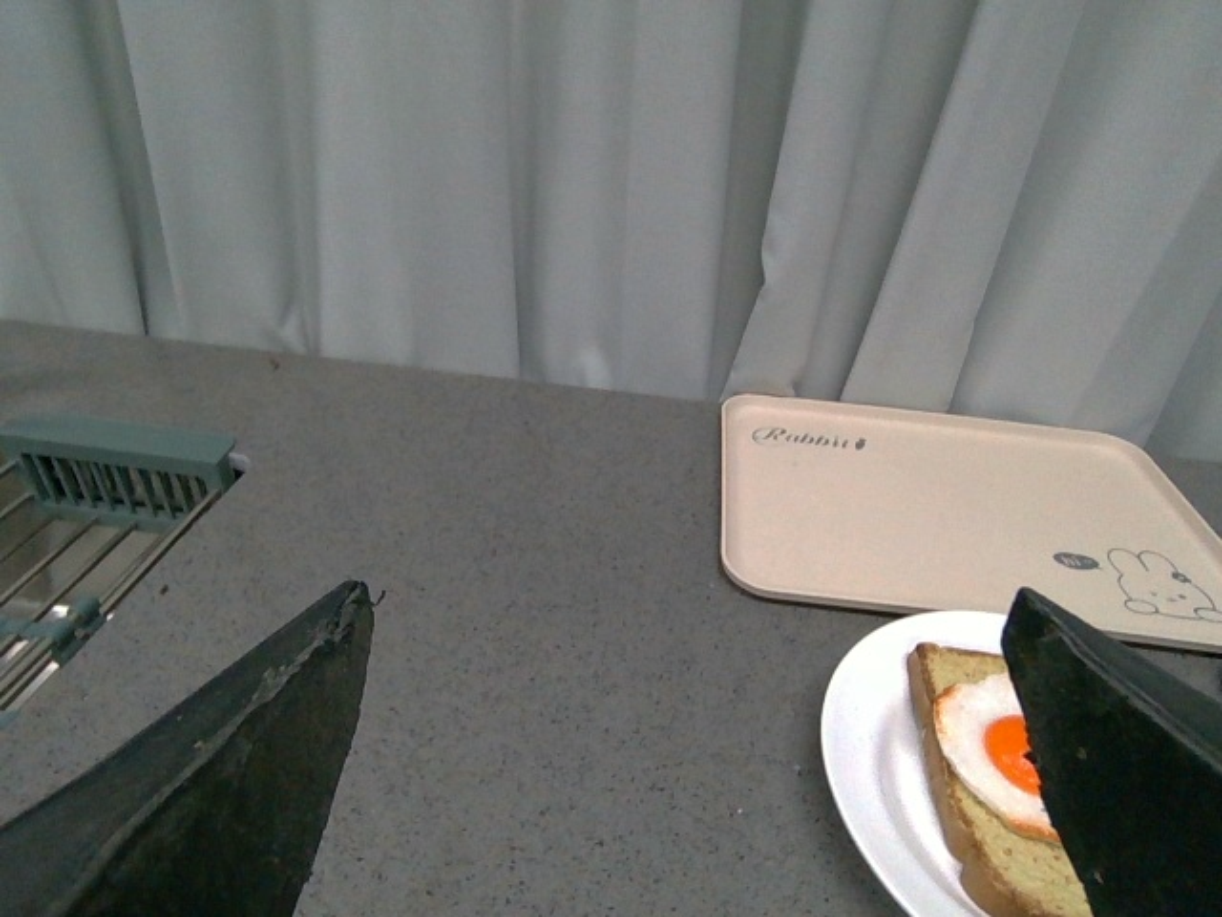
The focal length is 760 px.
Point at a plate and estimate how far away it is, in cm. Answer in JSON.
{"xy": [867, 734], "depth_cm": 38.6}
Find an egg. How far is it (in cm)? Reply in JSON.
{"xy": [961, 721], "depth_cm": 38.1}
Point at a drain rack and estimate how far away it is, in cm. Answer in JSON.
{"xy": [100, 495], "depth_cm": 62.0}
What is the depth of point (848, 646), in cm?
46.9
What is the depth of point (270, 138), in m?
0.657
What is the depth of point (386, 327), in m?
0.726
